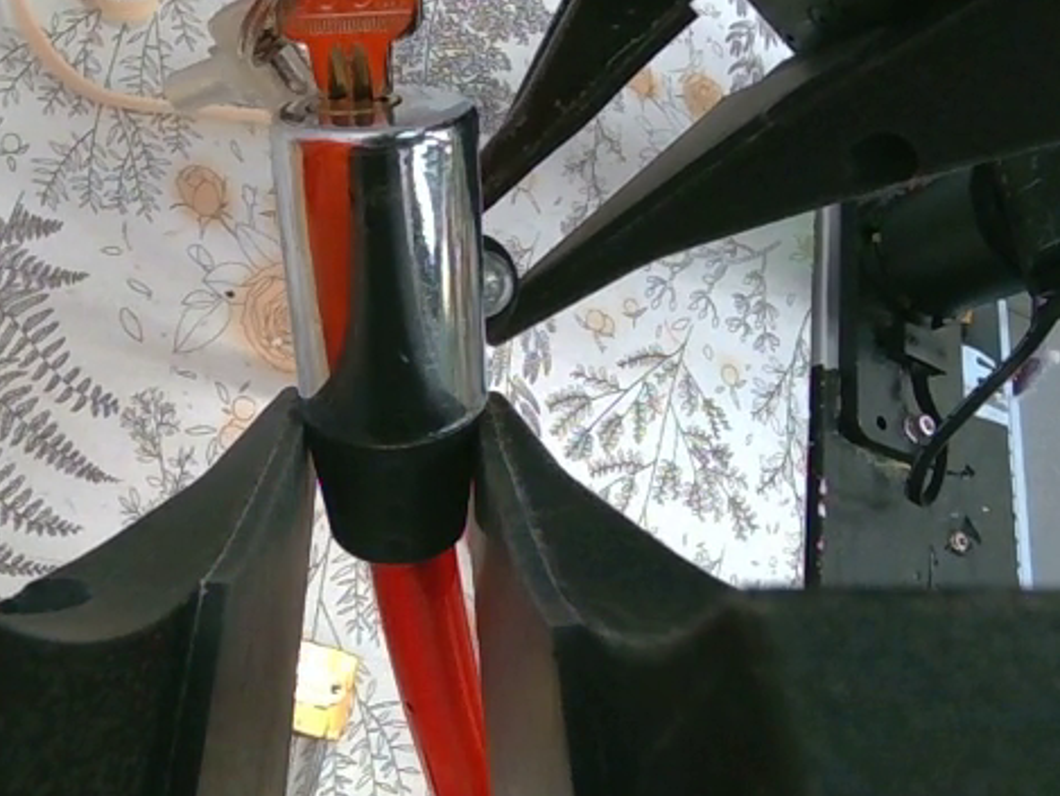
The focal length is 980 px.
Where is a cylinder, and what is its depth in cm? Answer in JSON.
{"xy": [380, 211], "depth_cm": 10.9}
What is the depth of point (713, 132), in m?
0.147
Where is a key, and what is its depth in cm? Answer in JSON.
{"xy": [353, 12], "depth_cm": 11.1}
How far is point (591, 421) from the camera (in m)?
0.382
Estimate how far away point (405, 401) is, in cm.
11.7
